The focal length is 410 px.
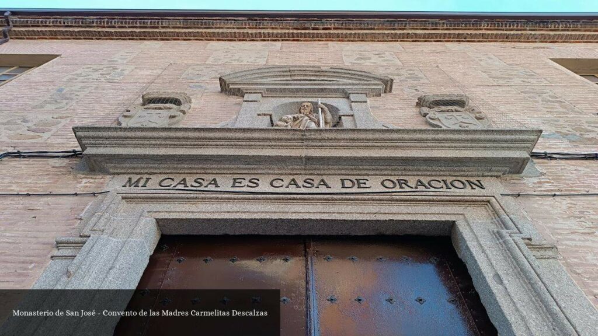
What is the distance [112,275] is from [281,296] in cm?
128

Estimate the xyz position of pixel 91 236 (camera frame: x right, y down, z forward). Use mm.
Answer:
(-1675, 555, 3326)

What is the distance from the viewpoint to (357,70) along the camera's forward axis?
6.44 metres

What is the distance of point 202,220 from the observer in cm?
368

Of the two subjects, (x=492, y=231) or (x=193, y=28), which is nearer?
(x=492, y=231)

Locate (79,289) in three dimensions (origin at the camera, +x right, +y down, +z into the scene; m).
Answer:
(-1.53, 0.85, 2.88)

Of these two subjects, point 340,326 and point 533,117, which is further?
point 533,117

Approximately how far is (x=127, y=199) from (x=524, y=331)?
11.1ft

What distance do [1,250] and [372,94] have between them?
4.77 metres

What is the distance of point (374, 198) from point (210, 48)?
585 centimetres

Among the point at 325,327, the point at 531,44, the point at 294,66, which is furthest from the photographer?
the point at 531,44

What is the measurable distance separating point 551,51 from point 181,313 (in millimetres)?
8878

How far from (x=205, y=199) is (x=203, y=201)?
3 cm

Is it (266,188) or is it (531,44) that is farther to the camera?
(531,44)

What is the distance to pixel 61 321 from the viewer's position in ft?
8.90

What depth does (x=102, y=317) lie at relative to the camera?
111 inches

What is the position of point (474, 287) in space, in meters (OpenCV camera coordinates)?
(1.40, 0.95, 3.27)

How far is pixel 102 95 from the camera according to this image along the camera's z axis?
20.1 feet

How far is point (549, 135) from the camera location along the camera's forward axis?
16.5 ft

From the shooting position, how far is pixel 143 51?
8.18 metres

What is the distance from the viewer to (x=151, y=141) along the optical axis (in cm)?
423

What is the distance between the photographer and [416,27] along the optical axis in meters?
9.03

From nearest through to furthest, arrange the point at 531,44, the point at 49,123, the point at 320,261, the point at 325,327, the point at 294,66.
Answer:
the point at 325,327
the point at 320,261
the point at 49,123
the point at 294,66
the point at 531,44
